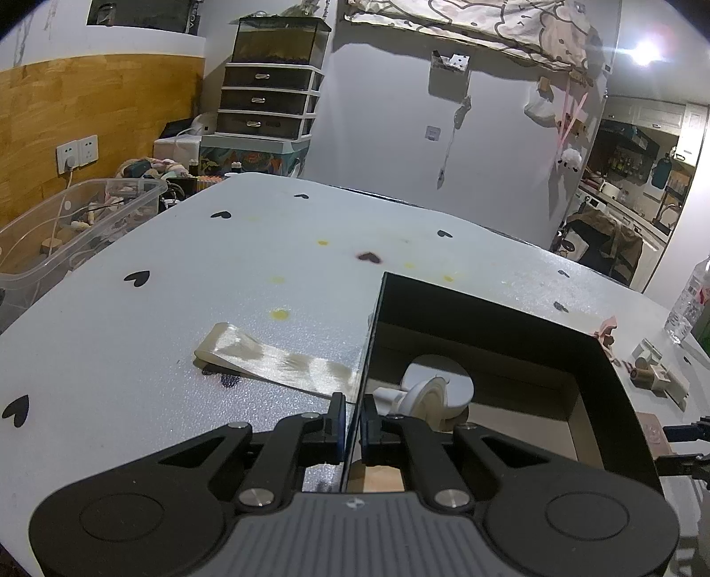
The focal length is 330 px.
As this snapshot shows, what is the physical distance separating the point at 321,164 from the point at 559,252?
107.6 cm

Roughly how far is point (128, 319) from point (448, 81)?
1.29 m

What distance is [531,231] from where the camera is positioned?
1.24 m

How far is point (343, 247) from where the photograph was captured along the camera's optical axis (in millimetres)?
407

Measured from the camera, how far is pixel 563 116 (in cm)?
91.7

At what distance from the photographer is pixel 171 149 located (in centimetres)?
93.8

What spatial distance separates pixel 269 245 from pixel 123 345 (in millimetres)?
213

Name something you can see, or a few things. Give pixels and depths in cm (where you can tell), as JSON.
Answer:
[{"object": "clear bin", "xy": [76, 221]}, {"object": "shiny ribbon strip", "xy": [275, 355], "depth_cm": 23.7}, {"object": "black open box", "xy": [593, 373], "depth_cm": 21.9}, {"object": "bottle", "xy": [690, 296]}]

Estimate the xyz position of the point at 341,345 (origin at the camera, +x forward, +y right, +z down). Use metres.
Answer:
(0.265, -0.010, 0.017)

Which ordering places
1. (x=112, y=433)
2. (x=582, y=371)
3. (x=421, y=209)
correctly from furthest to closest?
(x=421, y=209), (x=582, y=371), (x=112, y=433)

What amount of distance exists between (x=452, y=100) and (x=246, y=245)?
3.650 ft

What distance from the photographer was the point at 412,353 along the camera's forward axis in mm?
258

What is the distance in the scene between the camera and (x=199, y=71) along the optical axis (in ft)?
3.21

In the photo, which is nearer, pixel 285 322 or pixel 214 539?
pixel 214 539

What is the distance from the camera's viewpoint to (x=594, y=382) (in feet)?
0.71

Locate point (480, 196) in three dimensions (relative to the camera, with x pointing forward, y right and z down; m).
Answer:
(1.213, 0.516, -0.518)

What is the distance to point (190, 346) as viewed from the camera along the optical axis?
0.749ft

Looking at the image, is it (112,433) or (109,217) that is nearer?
(112,433)
